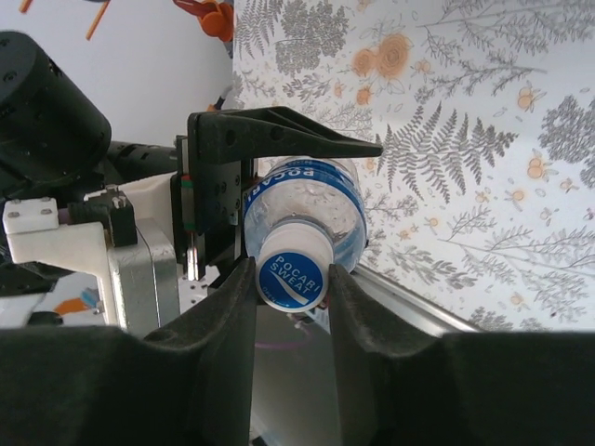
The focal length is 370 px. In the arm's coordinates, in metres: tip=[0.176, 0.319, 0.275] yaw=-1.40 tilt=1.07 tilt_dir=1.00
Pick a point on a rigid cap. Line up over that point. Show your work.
Rigid cap: pixel (290, 279)
Going straight down, the gripper lands at: (295, 268)
Gap right in the picture ≈ 0.007 m
Gap up in the picture ≈ -0.001 m
Picture right, in the arm's axes = (cos(yaw), sin(yaw)) = (cos(-1.40), sin(-1.40)) = (0.170, -0.985)
Picture up, in the arm's axes = (-sin(yaw), cos(yaw)) = (0.985, 0.170)
Move = gap right · picture right + gap up · picture up = 0.007 · (0.170, -0.985) + (-0.001) · (0.985, 0.170) = (0.000, -0.007) m
Target = tip + move = (0.176, 0.319) + (0.000, -0.007) = (0.176, 0.312) m
Distance to move = √(0.000² + (-0.007)²) = 0.007 m
Lined up already (within 0.02 m)? 0.007 < 0.02, so yes
